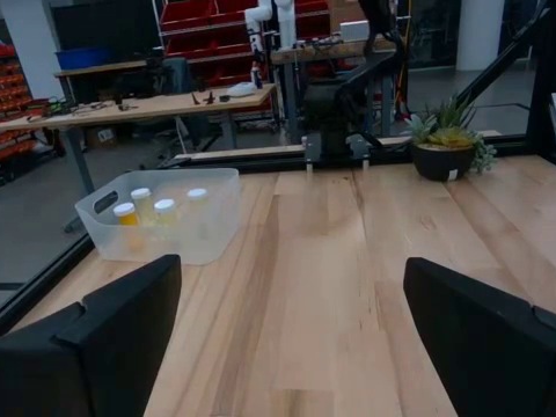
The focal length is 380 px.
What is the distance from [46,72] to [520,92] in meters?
5.388

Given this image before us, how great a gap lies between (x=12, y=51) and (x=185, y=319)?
197.73 inches

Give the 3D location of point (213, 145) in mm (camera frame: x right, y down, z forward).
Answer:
(-599, -586, 3478)

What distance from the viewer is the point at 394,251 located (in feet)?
1.478

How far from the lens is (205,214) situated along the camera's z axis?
1.491 feet

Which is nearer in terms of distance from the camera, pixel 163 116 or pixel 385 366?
pixel 385 366

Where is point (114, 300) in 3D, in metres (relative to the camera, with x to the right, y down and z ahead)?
(-0.032, 0.018, 0.073)

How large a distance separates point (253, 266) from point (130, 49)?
4.474 metres

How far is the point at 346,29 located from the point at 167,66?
1.699 metres

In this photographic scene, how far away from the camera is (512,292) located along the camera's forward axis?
1.197 ft

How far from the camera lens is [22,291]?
44.0 centimetres

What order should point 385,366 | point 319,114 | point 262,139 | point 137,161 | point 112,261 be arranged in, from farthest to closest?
point 137,161, point 262,139, point 319,114, point 112,261, point 385,366

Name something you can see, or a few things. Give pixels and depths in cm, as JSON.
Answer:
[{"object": "small green potted plant", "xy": [447, 146], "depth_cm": 60.3}]

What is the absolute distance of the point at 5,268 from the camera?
228.1cm

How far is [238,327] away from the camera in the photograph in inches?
14.09

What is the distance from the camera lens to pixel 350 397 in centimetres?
27.8

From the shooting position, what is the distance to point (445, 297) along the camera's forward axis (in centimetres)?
8.9

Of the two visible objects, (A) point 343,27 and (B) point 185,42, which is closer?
(A) point 343,27
